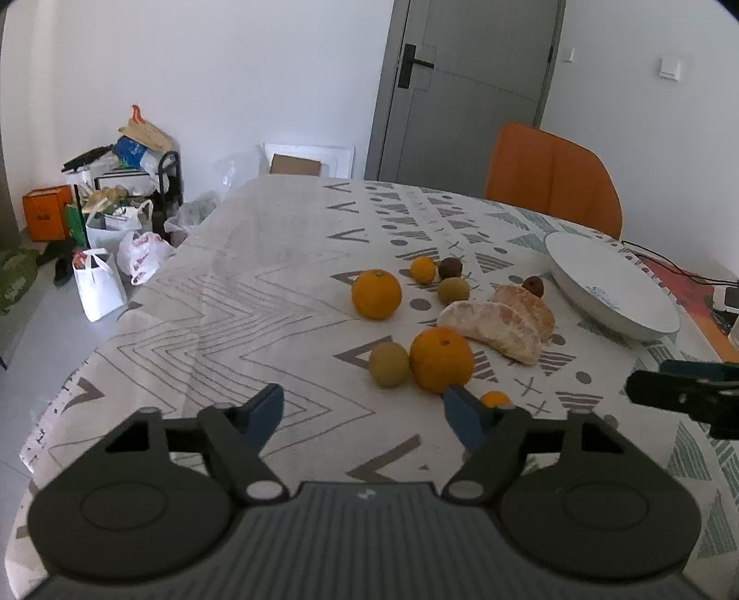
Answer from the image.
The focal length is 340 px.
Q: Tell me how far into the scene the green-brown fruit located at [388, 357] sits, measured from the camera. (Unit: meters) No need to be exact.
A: The green-brown fruit located at [388, 357] sits about 0.21 meters away.
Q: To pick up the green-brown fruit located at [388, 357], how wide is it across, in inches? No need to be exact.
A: About 1 inch.
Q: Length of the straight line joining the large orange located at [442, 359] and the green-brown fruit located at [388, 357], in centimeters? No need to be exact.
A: Approximately 3 centimeters.
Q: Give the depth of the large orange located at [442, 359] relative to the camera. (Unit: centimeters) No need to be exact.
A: Somewhere near 20 centimeters.
